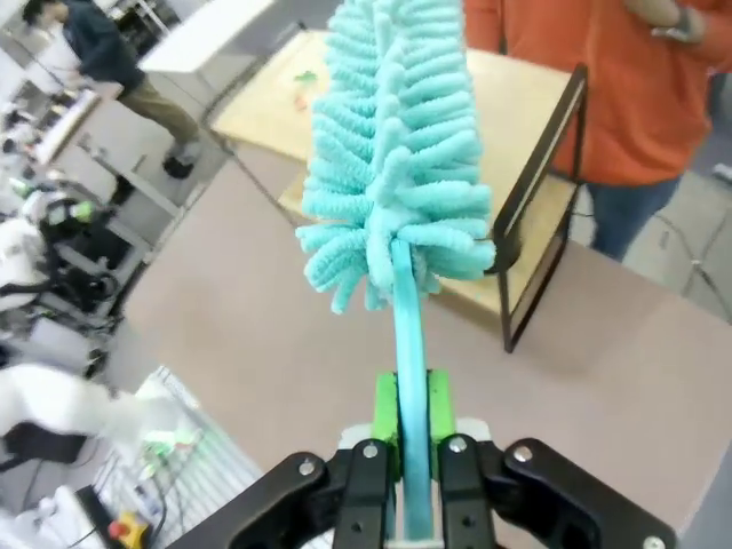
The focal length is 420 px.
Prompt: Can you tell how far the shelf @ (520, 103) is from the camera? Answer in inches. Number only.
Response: 11.8

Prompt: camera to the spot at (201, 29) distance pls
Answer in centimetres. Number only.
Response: 153.5

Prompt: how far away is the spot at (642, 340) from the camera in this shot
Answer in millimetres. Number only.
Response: 495

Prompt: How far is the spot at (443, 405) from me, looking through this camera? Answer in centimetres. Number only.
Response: 12.7

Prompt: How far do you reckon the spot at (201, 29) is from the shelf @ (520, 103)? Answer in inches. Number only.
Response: 70.8

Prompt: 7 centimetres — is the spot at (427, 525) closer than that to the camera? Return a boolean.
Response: False

